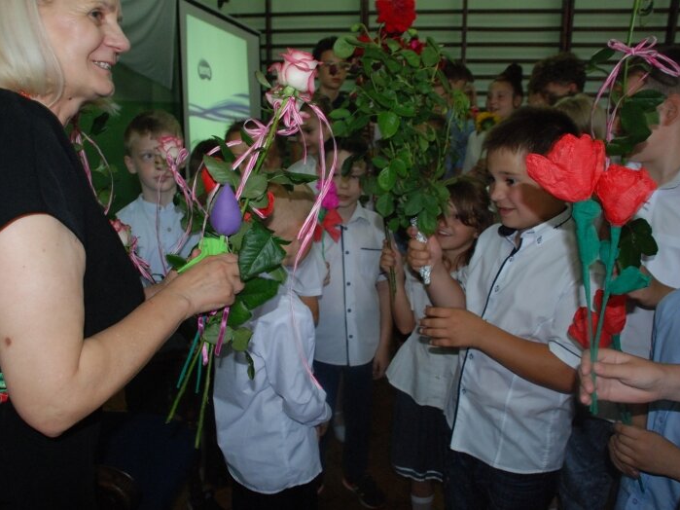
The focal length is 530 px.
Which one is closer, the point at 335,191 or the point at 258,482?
the point at 258,482

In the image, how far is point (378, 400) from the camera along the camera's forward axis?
3.17 metres

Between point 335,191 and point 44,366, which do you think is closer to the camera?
point 44,366

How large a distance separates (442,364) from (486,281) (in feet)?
1.38

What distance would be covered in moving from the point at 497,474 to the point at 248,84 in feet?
19.2

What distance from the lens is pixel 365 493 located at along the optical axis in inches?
87.4

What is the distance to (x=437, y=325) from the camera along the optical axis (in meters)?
1.40

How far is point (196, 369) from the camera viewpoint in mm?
1988

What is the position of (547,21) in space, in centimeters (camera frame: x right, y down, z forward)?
(270, -304, 694)

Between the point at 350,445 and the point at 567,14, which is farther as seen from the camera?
the point at 567,14

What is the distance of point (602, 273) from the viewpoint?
1267 mm

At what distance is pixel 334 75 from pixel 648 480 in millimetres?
2585

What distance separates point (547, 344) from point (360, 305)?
1.00m

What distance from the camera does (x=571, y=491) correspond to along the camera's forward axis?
1.63m

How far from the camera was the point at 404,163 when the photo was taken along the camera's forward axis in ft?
4.42

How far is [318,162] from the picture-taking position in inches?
103

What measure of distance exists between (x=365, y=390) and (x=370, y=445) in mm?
622

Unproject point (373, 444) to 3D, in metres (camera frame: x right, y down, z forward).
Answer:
(0.17, 0.98, 2.73)

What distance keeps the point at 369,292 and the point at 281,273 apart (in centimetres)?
128

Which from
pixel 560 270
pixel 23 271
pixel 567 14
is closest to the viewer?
pixel 23 271

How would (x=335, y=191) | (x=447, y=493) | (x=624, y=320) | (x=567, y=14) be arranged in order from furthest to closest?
1. (x=567, y=14)
2. (x=335, y=191)
3. (x=447, y=493)
4. (x=624, y=320)

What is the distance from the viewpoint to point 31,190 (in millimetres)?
679

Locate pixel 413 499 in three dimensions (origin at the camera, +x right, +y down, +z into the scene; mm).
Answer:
(277, 919, 1992)
